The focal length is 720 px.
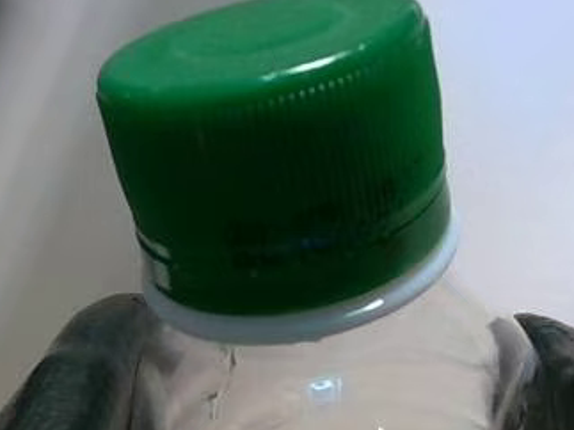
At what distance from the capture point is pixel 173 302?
0.239 feet

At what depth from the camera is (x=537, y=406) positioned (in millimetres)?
78

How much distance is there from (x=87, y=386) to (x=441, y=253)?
1.49 inches

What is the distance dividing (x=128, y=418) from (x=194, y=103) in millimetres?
35

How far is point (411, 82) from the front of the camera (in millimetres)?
62

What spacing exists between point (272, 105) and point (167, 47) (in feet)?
0.06

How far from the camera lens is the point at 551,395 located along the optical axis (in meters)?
0.07

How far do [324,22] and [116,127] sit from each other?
0.82 inches

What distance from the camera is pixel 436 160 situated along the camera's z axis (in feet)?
0.23

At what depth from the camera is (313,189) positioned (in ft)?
0.20

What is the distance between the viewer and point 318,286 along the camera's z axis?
6.7 centimetres

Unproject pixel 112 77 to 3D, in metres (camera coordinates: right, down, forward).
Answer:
(-0.016, -0.012, 0.066)

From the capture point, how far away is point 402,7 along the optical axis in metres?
0.07

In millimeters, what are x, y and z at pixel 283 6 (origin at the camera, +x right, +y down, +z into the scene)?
(0, -21, 73)

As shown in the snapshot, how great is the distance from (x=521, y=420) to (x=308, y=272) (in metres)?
0.03

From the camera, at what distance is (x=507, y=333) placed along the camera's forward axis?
0.08 m

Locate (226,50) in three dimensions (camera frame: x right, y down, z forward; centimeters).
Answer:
(-0.5, -1.4, 6.4)
